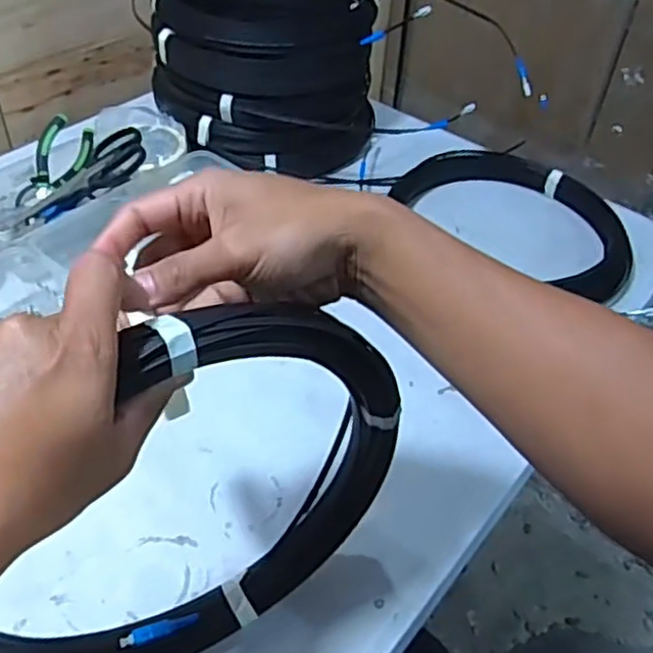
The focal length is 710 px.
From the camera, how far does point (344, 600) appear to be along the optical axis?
529mm

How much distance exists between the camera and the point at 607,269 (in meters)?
0.769

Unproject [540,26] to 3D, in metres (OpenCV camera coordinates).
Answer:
(0.428, -0.602, 1.403)

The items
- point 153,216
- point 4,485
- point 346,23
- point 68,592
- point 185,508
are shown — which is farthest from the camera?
point 346,23

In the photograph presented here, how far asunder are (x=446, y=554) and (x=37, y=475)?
37.2 centimetres

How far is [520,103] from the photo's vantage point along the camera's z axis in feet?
5.017

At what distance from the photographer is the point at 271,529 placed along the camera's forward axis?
0.570 metres

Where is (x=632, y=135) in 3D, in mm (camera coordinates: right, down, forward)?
(607, -380, 1394)

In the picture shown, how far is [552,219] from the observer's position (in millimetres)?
876

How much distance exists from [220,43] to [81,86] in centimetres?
40.0

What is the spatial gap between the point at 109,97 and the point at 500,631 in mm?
1119

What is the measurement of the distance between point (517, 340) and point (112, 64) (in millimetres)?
1005

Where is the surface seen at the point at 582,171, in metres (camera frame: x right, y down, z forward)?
(0.548, -0.332, 1.507)

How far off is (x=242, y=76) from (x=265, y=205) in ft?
1.758

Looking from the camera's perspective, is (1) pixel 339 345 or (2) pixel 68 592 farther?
(2) pixel 68 592

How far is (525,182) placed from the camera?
920mm

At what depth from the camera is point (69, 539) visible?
1.825 feet

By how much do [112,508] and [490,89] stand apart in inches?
51.58

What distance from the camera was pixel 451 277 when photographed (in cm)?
34.7

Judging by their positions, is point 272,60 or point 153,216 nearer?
point 153,216

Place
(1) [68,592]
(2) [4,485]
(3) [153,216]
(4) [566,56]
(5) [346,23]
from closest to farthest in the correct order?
(2) [4,485]
(3) [153,216]
(1) [68,592]
(5) [346,23]
(4) [566,56]

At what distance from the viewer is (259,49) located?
813 mm

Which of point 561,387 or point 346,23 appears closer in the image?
point 561,387
